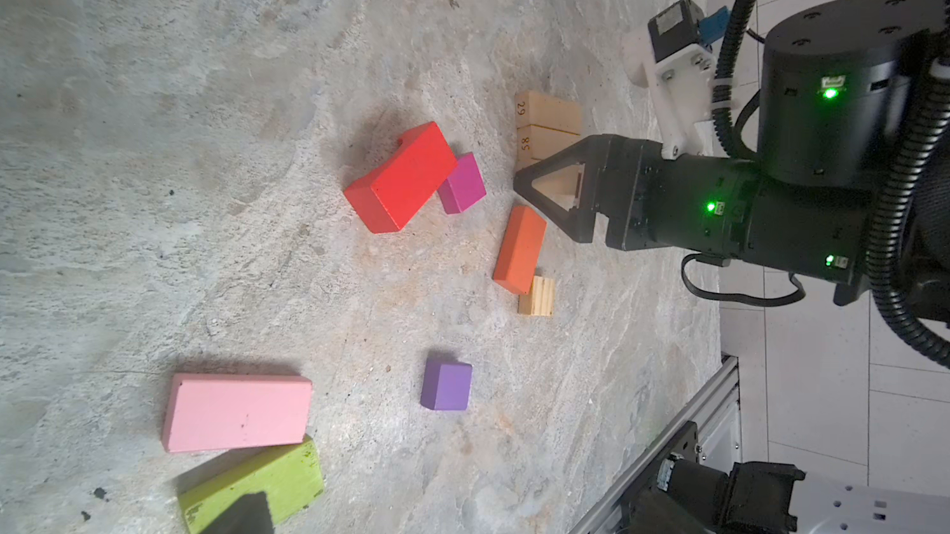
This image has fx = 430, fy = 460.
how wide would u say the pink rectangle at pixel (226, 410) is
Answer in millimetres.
Roughly 31 millimeters
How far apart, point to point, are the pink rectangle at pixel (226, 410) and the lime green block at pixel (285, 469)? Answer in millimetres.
Roughly 42 millimeters
